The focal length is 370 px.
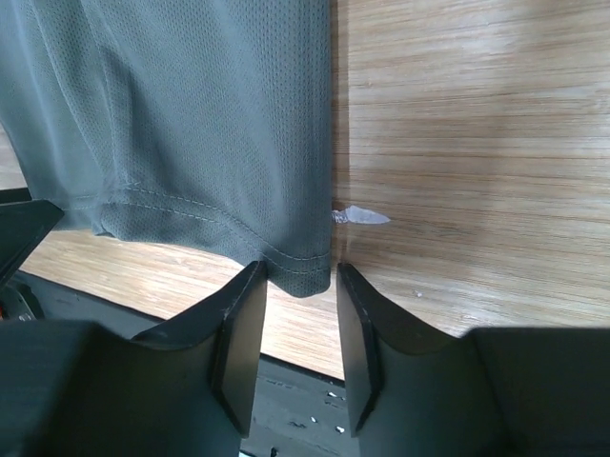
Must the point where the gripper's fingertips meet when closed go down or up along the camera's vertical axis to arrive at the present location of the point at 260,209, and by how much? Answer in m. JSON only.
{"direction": "up", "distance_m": 0.025}

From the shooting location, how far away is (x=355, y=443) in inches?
3.84

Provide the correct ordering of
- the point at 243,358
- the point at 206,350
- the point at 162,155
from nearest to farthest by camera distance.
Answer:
the point at 206,350 → the point at 243,358 → the point at 162,155

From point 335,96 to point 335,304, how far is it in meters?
0.087

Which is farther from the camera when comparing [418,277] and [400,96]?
[418,277]

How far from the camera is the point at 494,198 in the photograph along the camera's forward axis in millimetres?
109

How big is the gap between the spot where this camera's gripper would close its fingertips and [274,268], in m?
0.010

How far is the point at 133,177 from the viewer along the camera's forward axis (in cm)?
16.9

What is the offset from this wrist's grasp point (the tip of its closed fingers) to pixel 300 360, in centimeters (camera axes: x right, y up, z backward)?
(0.0, -5.1, -4.5)

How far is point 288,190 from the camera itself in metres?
0.132

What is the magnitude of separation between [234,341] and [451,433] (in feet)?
0.188

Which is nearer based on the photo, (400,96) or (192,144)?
(400,96)

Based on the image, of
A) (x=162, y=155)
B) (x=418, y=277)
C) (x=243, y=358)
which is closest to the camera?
(x=243, y=358)

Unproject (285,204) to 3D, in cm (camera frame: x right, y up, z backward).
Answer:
(-0.8, 0.9, -13.5)

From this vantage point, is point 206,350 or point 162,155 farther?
point 162,155

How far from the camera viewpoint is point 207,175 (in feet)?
0.509

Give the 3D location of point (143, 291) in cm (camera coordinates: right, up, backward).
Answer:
(-10.8, -4.2, -24.6)

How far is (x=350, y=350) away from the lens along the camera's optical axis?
110mm

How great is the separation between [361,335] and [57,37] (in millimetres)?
168

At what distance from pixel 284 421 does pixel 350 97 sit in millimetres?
196

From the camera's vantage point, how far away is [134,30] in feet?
0.448

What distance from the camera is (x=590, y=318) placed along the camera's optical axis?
11.2 cm

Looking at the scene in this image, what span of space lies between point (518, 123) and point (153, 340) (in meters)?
0.101

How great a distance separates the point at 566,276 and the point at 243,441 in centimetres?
24.4

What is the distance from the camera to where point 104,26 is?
14.3 cm

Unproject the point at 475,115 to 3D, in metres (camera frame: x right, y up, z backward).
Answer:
(0.046, 0.031, -0.102)

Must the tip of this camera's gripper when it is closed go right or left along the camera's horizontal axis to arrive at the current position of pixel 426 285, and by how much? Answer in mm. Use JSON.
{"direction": "right", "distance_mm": 46}
